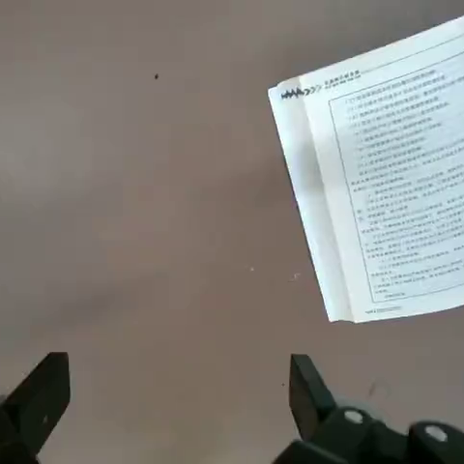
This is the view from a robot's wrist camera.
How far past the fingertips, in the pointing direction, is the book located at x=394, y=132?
15.5 cm
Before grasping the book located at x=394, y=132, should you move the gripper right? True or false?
True
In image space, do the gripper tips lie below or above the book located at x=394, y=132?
Below
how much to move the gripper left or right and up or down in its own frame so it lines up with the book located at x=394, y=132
Right 15.7 cm, up 11.4 cm
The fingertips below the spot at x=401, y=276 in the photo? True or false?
True
